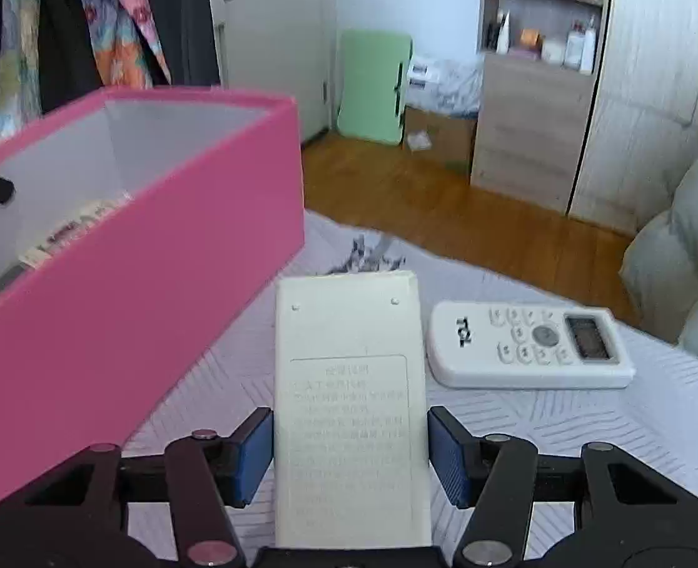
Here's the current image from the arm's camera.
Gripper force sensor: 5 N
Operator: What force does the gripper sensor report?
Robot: 5 N
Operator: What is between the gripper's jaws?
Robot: A flat, off-white rectangular device
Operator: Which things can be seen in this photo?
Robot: A pink box, a TCL remote, a flat off-white device, a pale patterned cloth, hanging clothes, a green panel, a cabinet with bottles and a wooden floor.
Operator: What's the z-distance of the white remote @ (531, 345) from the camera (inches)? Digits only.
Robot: 9.5
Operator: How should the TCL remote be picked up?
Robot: Grip it gently across its narrow width, keeping the jaws off the buttons and screen.
